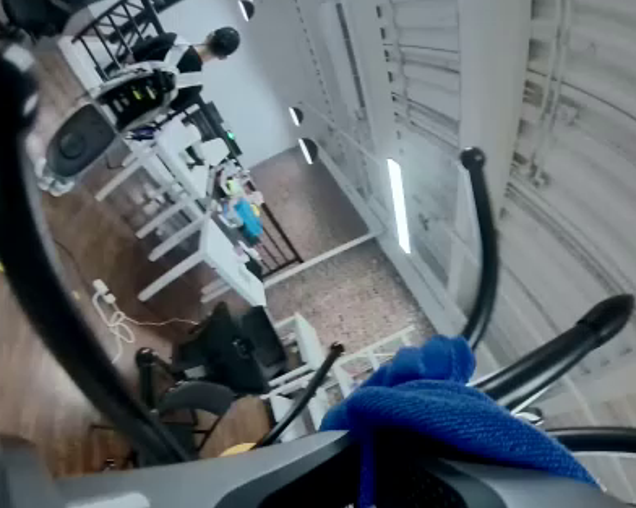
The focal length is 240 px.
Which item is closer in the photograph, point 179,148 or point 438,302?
point 179,148

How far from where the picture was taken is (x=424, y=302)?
10.498 feet

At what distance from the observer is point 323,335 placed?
3546 millimetres

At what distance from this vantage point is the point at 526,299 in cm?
167.5

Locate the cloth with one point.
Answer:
(448, 403)

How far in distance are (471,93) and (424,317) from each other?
8.990 feet

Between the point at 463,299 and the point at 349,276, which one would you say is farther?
the point at 349,276

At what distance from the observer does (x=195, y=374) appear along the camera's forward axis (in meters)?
1.281

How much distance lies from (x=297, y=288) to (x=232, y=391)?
3108 mm

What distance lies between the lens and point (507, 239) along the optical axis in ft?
5.713

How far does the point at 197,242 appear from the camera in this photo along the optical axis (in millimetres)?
3248

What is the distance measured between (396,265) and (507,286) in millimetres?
1937

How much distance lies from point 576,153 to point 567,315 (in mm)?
1169

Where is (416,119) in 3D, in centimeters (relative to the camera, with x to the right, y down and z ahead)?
(98.0, -149.7, 246.7)

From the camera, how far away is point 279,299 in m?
4.279

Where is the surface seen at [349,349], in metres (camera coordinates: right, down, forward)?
(0.414, 1.322, 3.231)

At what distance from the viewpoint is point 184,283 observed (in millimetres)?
2550
